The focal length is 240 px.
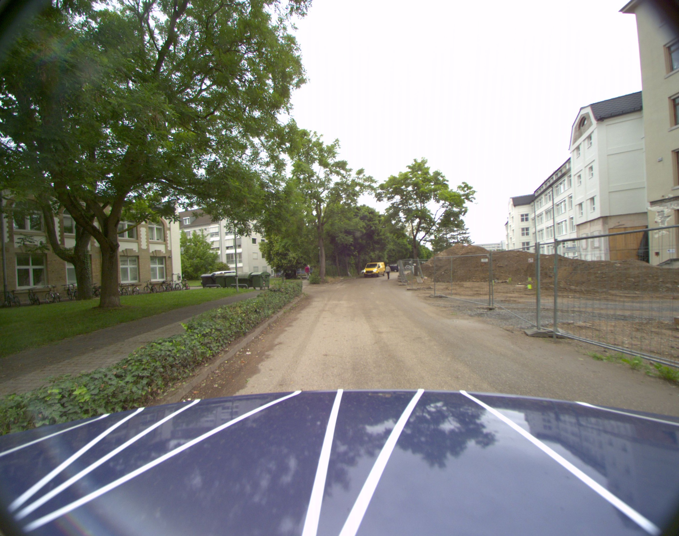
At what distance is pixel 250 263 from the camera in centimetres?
4993

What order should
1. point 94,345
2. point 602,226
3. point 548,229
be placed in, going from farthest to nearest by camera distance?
1. point 548,229
2. point 602,226
3. point 94,345

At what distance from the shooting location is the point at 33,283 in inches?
695

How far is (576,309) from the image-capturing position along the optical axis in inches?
323

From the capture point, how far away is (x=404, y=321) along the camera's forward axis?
7516 millimetres

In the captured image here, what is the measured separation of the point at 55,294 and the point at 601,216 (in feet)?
165

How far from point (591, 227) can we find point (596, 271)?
83.6 ft

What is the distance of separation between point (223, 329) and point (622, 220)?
41419 mm

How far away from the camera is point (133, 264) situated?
20.5 m

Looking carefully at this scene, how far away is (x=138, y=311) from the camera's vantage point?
30.1ft

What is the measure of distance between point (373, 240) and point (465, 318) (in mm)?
26857

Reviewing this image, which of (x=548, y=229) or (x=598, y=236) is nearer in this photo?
(x=598, y=236)

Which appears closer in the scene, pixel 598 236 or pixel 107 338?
pixel 107 338

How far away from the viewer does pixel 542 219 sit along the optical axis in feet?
190

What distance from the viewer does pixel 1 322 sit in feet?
26.1

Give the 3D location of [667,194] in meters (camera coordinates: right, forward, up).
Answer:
(23.57, 17.22, 5.49)

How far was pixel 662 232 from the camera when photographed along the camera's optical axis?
17.5m

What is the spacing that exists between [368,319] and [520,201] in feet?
263

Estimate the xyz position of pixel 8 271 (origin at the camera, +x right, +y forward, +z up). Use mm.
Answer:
(-20047, 14392, -41)

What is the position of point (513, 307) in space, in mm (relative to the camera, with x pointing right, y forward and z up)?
(6775, 9365, -1452)

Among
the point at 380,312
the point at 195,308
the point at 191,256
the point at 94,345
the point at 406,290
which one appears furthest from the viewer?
the point at 191,256

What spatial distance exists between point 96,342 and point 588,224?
151ft

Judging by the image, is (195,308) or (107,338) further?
(195,308)
